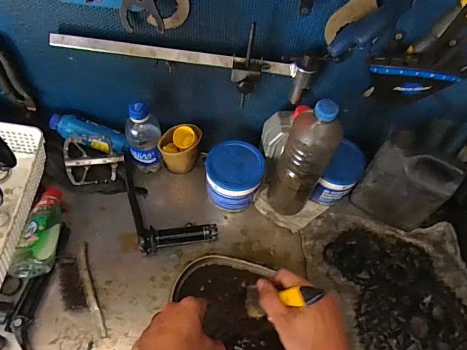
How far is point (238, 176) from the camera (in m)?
0.63
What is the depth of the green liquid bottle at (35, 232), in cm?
62.7
